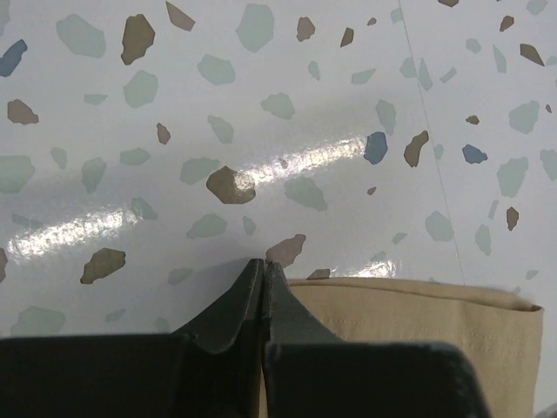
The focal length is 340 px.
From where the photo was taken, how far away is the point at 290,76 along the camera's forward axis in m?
0.151

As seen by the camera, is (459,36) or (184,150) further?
(459,36)

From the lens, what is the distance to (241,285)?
0.366ft

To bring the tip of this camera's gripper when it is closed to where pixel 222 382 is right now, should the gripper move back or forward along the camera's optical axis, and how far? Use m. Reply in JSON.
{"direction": "back", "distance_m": 0.099}

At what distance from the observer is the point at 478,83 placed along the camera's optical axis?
0.174 metres

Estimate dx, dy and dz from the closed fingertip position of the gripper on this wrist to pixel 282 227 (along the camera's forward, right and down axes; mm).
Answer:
(6, 7, -17)

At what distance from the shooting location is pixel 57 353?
0.032m

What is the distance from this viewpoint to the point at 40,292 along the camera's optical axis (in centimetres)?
13.3

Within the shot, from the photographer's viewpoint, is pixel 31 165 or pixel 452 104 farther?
pixel 452 104

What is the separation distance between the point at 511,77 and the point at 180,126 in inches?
6.78

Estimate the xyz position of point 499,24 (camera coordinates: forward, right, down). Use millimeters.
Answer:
(175, 112, -98)

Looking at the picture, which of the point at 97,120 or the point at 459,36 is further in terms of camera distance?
the point at 459,36

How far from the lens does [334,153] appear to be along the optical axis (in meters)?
0.158

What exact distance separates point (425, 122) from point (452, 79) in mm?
27

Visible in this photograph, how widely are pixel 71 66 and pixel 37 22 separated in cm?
1.9

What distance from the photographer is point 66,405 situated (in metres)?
0.030

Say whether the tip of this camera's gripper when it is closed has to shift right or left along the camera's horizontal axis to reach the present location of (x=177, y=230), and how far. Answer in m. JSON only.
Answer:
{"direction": "left", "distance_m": 0.037}

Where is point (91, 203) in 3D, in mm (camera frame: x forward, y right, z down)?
(136, -77, -3)

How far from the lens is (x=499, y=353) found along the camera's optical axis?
0.182m

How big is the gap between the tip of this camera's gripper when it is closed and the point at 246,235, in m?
0.016

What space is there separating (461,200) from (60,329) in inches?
7.67

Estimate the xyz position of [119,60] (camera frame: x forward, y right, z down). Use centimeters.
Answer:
(13.5, -6.6, -6.1)

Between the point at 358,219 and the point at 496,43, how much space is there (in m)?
0.119

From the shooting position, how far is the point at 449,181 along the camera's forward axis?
0.569 feet
